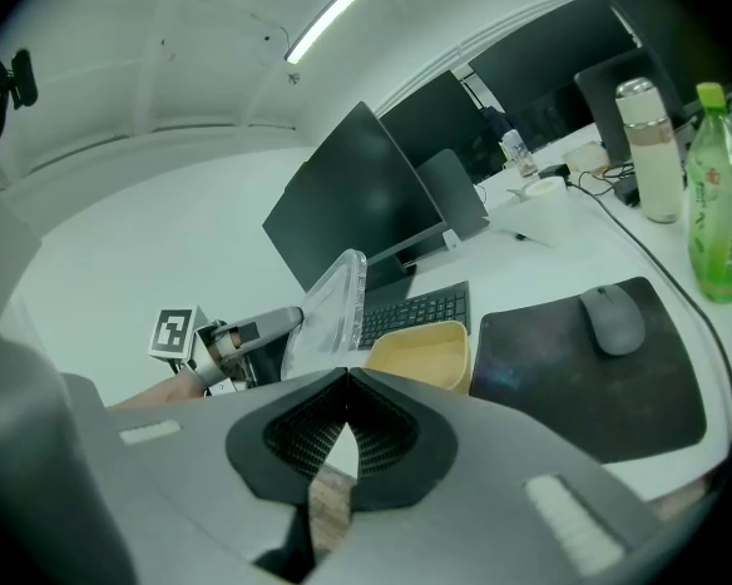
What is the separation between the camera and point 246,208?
1617 mm

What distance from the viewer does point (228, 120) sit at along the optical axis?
1.692 metres

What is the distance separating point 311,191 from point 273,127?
3.449 metres

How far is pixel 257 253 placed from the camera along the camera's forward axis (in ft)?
5.232

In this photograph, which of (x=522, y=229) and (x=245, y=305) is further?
(x=245, y=305)

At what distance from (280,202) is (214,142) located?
2.426m

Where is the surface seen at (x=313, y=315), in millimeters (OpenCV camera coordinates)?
(-54, 24, 193)

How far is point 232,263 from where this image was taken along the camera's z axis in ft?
4.634

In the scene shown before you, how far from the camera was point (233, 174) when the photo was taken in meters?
1.593

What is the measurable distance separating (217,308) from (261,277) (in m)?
0.474

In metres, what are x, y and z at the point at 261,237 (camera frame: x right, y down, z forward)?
(-1.032, -0.537, 1.663)

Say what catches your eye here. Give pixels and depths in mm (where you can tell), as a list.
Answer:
- keyboard (420, 313): 372 mm
- tan box (425, 357): 294 mm
- clear lid (335, 297)
- dark mouse mat (579, 375)

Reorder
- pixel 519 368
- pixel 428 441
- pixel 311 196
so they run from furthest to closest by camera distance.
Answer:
pixel 311 196 → pixel 519 368 → pixel 428 441

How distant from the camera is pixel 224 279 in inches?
52.69

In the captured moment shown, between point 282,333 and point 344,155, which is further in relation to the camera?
point 344,155

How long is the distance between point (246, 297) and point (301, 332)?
1545 mm

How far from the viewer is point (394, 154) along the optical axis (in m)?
0.315

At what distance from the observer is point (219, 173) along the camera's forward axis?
1478 mm
